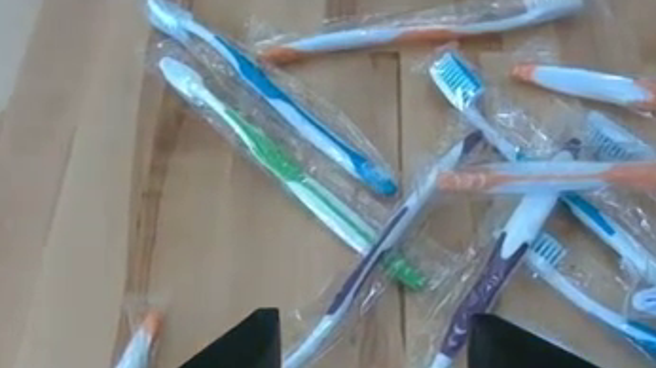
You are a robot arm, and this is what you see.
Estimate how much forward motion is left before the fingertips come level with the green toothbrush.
18.5 centimeters
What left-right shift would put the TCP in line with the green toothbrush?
Left 0.7 centimeters
